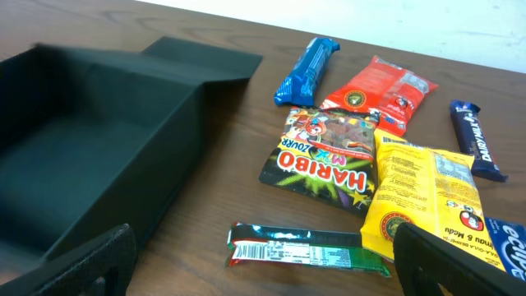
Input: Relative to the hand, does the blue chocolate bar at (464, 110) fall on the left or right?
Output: Right for the blue chocolate bar at (464, 110).
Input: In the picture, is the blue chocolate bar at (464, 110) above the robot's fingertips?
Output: Yes.
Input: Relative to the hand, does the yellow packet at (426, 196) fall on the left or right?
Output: Right for the yellow packet at (426, 196).
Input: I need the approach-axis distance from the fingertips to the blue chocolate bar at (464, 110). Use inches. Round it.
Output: That'd be 12 inches.
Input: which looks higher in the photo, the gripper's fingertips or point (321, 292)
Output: The gripper's fingertips are higher in the photo.
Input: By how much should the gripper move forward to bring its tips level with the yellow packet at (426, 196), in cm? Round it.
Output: Estimated 13 centimeters.
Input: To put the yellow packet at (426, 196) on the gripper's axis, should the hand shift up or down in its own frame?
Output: It's down.
